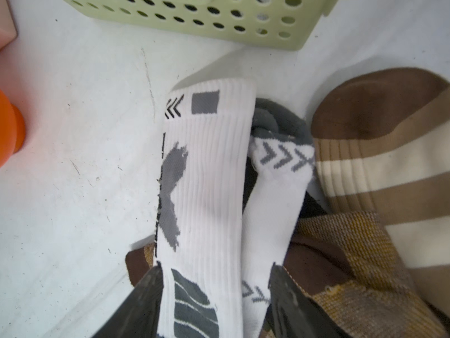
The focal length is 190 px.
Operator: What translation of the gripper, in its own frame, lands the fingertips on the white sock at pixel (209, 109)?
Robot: left: 0.6 centimetres, up: 6.2 centimetres, forward: 7.9 centimetres
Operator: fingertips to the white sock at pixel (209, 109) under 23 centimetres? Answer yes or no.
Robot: yes
